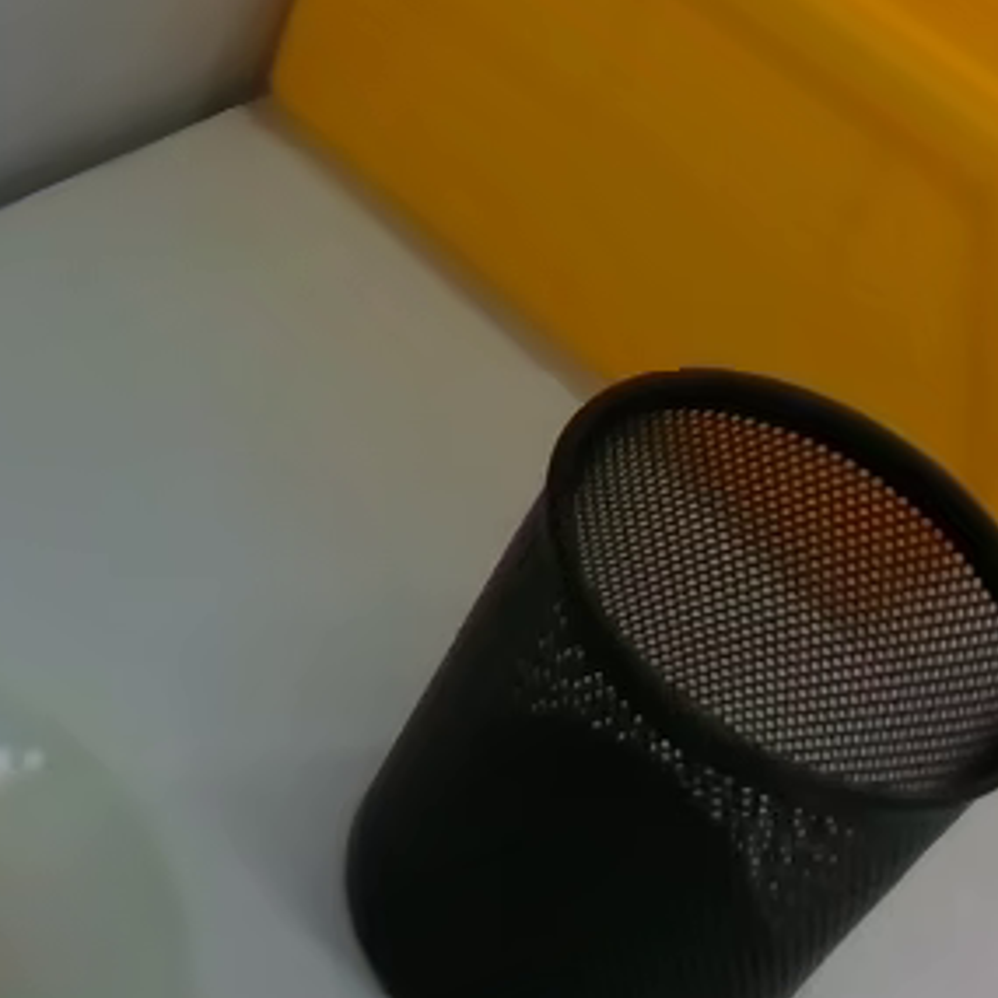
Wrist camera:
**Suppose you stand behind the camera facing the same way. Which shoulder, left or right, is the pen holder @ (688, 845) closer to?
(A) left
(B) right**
(B) right

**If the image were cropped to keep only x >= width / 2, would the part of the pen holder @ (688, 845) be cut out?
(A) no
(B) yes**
(A) no

